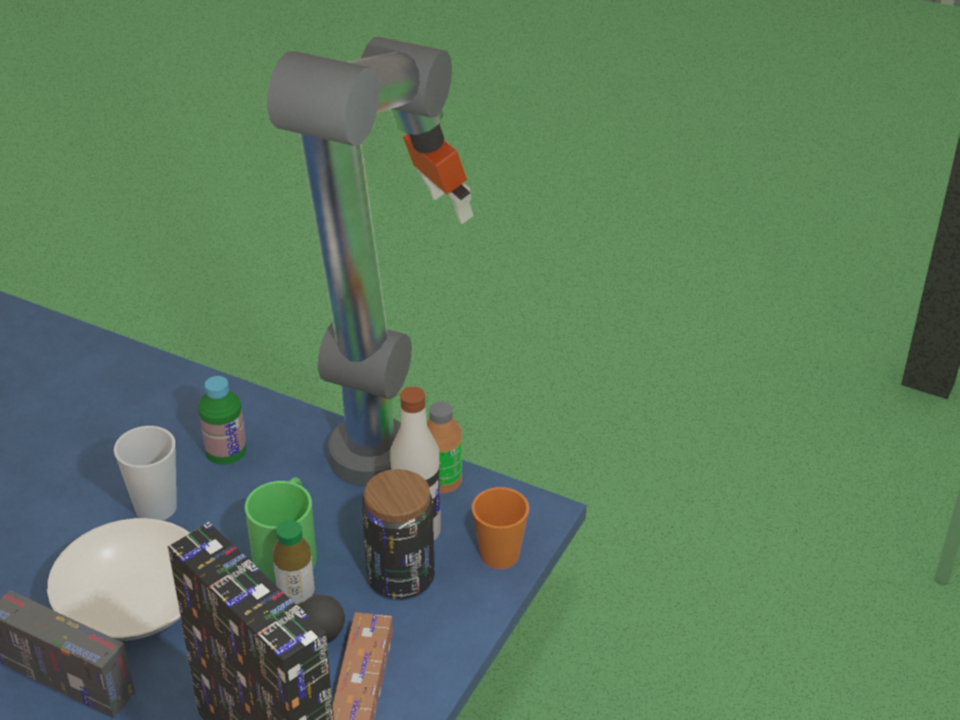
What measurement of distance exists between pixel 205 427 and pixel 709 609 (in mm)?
1199

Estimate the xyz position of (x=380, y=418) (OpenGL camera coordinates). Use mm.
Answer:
(-129, -76, -2025)

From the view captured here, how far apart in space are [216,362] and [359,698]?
69.34 inches

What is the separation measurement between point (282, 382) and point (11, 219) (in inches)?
37.25

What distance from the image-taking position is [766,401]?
131.10 inches

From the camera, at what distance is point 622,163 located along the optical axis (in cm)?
403.3

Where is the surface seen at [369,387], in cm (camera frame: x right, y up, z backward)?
(-13.9, -3.5, -196.4)

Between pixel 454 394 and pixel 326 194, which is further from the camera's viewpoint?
pixel 454 394

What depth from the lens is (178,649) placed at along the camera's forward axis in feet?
6.103

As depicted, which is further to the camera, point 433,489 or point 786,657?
point 786,657

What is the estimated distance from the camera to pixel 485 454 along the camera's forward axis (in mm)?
3204

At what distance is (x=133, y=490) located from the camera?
1980 mm

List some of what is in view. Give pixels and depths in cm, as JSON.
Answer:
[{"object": "jar", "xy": [398, 534], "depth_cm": 183.9}, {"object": "mug", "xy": [273, 511], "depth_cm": 196.4}]

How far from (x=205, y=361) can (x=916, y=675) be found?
5.328ft

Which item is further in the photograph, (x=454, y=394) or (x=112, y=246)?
(x=112, y=246)

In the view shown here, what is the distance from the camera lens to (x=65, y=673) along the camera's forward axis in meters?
1.775

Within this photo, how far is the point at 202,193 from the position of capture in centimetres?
392.5

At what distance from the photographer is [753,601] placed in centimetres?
290.4
